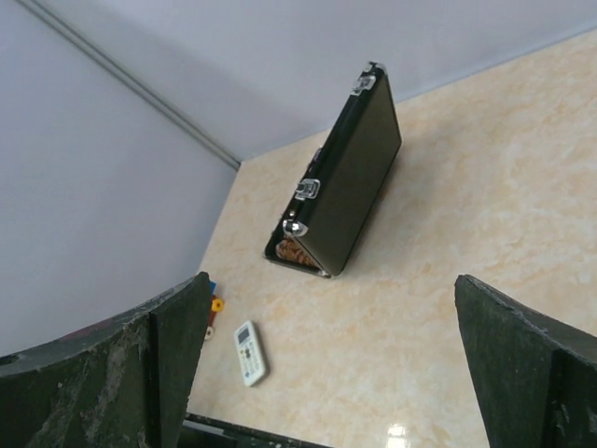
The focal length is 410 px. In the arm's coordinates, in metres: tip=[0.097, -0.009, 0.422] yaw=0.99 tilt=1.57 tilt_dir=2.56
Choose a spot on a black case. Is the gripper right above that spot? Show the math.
Black case: at (324, 217)
Spot straight below the gripper: below the image
Gap right in the image ≈ -0.194 m
Gap up in the image ≈ 0.305 m
Image right, in the arm's axes = (cos(yaw), sin(yaw)) = (cos(0.99), sin(0.99)) = (0.549, 0.836)
Image up, in the arm's axes = (-sin(yaw), cos(yaw)) = (-0.836, 0.549)
Move = gap right · image right + gap up · image up = -0.194 · (0.549, 0.836) + 0.305 · (-0.836, 0.549) = (-0.361, 0.005) m
New position = tip + move = (0.097, -0.009) + (-0.361, 0.005) = (-0.264, -0.004) m
Length of the move = √((-0.361)² + 0.005²) = 0.361 m
Lined up (within 0.02 m)? 0.361 ≥ 0.02, so no
